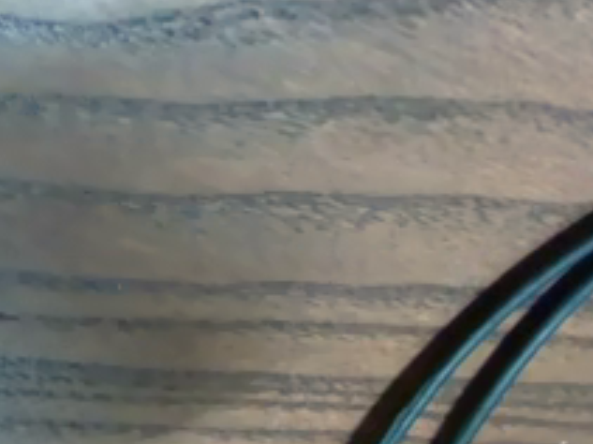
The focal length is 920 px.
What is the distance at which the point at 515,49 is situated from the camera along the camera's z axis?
13.3 cm

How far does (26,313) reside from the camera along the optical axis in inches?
4.53

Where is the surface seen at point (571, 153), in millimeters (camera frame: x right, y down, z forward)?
(39, -10, 147)

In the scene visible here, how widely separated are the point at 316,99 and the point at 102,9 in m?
0.031

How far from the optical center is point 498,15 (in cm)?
13.0

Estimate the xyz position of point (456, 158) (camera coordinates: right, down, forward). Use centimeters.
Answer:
(2.1, -0.8, 13.7)

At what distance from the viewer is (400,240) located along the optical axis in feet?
0.457

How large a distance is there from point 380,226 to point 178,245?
0.101 ft

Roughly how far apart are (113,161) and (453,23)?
0.156ft

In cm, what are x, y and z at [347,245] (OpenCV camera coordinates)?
(0.6, 0.4, 13.5)

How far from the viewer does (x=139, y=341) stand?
0.125 metres

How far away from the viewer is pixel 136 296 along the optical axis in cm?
12.2

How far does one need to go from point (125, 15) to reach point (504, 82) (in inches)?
2.21

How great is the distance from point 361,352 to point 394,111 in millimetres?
39

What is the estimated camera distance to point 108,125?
4.31 inches

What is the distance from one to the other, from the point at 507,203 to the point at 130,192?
60 millimetres

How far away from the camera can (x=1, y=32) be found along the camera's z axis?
0.322 feet

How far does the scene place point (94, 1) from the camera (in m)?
0.102
